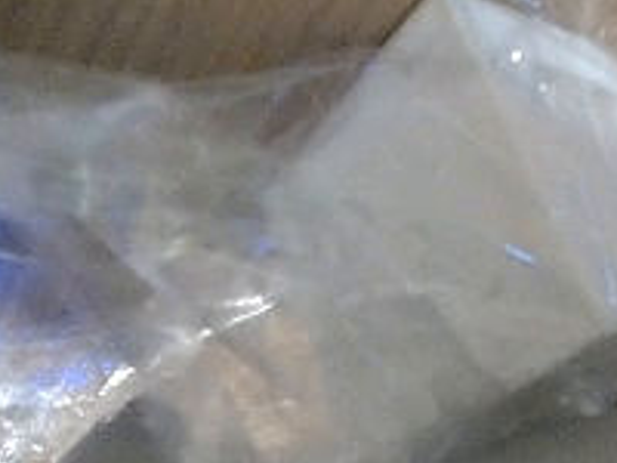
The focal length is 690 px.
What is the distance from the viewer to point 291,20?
0.317 feet

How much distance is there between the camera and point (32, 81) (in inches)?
3.57

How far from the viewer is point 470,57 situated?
0.094 meters

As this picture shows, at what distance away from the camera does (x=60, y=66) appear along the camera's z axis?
0.298 feet

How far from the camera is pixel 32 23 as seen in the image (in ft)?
0.279

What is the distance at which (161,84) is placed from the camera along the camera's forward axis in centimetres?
9.8

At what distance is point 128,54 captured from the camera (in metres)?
0.092

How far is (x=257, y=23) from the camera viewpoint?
9.5 centimetres

